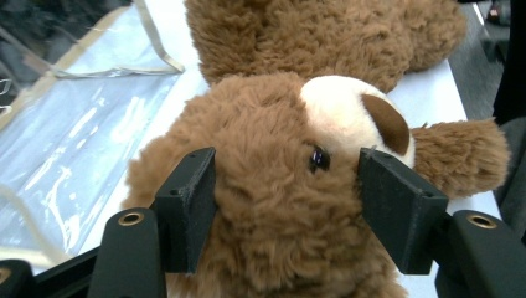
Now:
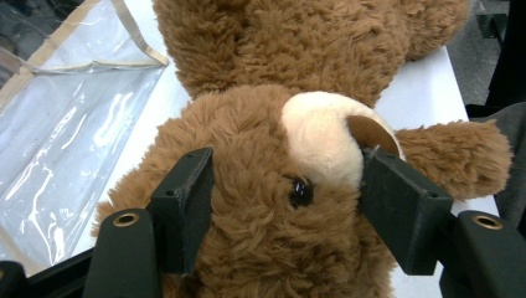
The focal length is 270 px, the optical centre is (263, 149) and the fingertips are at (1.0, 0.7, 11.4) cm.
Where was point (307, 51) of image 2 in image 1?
[321, 47]
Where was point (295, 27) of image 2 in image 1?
[312, 26]
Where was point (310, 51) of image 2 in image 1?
[325, 47]
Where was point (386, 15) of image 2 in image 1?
[393, 23]
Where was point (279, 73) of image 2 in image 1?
[296, 65]
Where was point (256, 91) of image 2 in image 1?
[275, 76]
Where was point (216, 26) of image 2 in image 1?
[241, 20]
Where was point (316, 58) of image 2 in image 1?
[330, 54]
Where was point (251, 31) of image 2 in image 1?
[270, 30]
